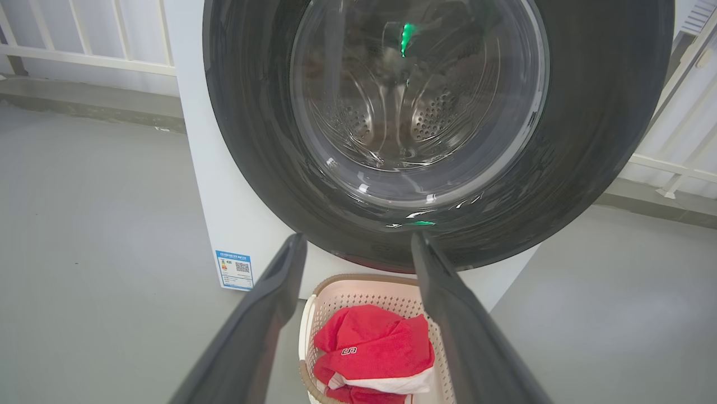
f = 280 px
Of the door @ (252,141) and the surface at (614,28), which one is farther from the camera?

The door @ (252,141)

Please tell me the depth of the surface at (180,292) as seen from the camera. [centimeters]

57.8 cm

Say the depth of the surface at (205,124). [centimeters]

38.3 cm

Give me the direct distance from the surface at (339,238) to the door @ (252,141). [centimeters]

18.6 cm

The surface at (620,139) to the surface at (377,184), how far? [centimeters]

28.6 cm

